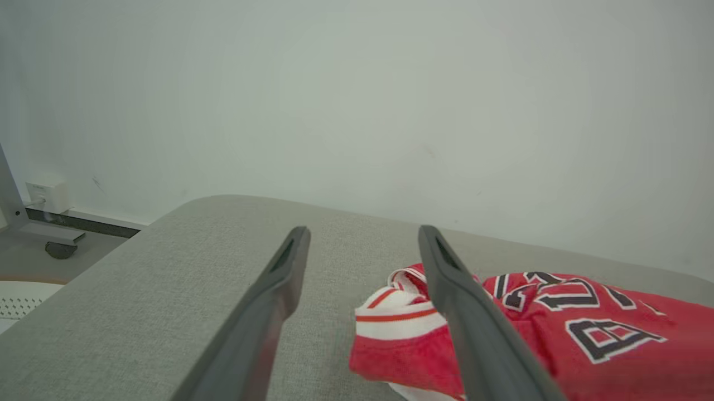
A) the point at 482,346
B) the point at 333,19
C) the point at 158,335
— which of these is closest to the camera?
the point at 482,346

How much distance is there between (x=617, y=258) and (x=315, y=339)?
3.092ft

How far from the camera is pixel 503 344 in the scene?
0.194ft

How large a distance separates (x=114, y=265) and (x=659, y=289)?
70.7cm

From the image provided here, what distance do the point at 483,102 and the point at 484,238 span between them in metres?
0.32

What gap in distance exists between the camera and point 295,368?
192 mm

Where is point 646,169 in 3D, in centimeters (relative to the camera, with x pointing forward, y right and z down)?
(64.7, 70.7, -6.4)

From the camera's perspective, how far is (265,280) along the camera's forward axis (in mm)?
76

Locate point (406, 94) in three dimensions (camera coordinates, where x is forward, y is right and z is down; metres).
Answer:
(0.596, 0.106, -0.219)

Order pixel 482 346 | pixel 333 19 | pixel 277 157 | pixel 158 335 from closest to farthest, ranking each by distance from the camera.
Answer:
pixel 482 346 < pixel 158 335 < pixel 333 19 < pixel 277 157

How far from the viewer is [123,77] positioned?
0.59 meters

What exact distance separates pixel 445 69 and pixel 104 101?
2.547ft

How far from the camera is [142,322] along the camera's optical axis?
0.674 feet

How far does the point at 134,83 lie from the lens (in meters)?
0.59

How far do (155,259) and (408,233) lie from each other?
0.31 metres

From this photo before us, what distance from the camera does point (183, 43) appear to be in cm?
56.2

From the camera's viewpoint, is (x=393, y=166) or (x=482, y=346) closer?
(x=482, y=346)

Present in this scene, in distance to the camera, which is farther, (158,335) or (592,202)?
(592,202)

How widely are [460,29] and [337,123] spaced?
316 millimetres

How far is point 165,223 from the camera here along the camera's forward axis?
346 mm

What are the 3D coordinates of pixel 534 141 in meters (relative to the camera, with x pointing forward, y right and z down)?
(0.630, 0.406, -0.125)

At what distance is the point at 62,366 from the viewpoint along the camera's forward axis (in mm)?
166

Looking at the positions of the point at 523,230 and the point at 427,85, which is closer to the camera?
the point at 427,85
